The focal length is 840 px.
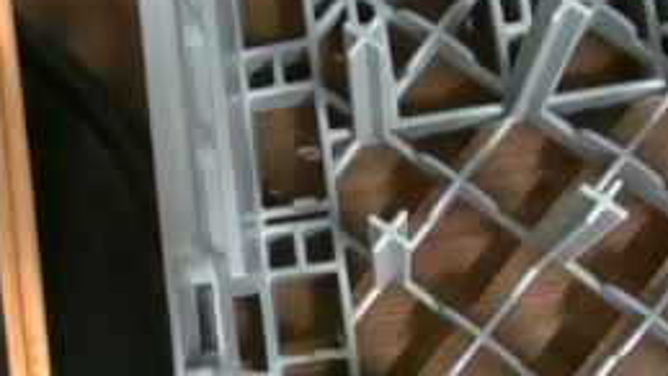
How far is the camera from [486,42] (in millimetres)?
314

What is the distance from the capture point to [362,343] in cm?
29.9

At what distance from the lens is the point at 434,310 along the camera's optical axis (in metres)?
0.300

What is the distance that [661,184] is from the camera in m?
0.295

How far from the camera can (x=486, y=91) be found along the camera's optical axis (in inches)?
12.25

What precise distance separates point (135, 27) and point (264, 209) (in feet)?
0.335

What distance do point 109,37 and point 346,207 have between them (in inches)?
4.94

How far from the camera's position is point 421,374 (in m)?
0.296

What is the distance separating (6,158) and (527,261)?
0.196 m

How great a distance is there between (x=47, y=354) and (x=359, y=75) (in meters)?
0.154

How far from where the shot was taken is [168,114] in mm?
227

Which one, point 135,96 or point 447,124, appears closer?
point 447,124

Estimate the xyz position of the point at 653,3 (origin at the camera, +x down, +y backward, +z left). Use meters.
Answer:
(-0.063, -0.317, -0.110)

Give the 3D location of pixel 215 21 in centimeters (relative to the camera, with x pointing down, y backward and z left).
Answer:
(-5.4, -28.0, 4.0)

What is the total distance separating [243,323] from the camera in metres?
0.297

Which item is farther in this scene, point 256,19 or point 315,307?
point 256,19

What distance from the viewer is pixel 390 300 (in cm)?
30.2

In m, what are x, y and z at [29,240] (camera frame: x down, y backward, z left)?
(0.020, -0.310, 0.117)

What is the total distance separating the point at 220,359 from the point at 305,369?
0.082 meters

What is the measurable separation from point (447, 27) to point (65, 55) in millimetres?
144

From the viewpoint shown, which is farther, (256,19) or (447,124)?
(256,19)
